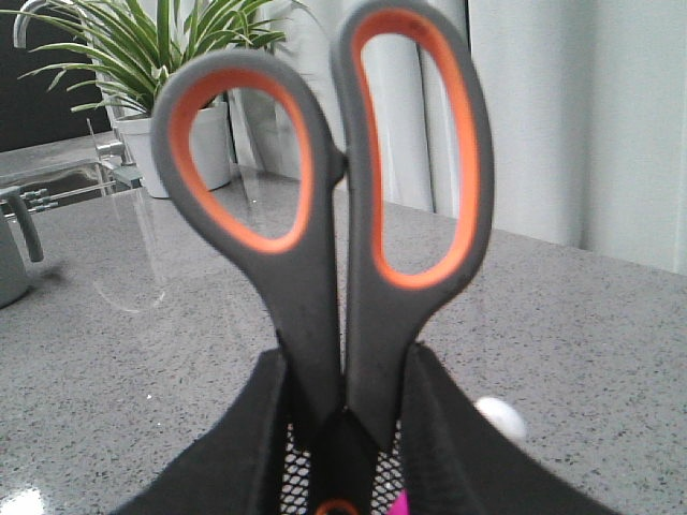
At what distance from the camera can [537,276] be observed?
1.427ft

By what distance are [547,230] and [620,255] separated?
6.6 cm

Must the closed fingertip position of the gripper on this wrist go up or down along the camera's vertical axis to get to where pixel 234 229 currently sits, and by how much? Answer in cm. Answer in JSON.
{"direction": "up", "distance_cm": 3.5}

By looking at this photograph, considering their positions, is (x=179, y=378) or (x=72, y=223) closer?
(x=179, y=378)

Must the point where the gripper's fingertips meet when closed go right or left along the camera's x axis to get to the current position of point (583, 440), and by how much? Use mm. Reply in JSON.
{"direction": "right", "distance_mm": 114}

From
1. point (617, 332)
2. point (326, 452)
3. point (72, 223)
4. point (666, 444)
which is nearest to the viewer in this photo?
point (326, 452)

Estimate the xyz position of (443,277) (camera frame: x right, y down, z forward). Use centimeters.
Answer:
(1.9, 0.6, 10.4)

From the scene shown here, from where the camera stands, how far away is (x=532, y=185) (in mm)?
500

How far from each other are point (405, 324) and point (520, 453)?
3.4 centimetres

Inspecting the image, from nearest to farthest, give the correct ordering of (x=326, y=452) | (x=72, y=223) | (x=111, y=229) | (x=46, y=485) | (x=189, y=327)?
(x=326, y=452)
(x=46, y=485)
(x=189, y=327)
(x=111, y=229)
(x=72, y=223)

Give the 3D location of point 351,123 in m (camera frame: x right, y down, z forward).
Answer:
(0.001, -0.024, 0.102)

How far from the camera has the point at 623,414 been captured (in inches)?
10.71

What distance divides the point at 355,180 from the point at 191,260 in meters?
0.507

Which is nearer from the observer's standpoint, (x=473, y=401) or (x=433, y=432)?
(x=433, y=432)

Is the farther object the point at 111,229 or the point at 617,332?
the point at 111,229

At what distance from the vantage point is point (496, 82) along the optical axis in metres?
0.495

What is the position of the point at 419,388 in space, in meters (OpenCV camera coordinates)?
(0.013, 0.025, 0.094)

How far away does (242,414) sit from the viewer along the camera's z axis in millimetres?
86

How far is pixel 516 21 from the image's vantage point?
0.461 m

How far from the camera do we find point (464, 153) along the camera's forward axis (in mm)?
110

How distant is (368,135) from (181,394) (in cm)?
28.6

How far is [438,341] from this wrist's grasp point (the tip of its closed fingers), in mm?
252

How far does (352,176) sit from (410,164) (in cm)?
54.0

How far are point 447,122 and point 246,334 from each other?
32.3 centimetres

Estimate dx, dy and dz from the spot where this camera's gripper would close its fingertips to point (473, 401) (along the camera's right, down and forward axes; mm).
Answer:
(70, 55, 179)

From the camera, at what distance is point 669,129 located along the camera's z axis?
406 mm

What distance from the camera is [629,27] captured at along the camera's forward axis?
0.429m
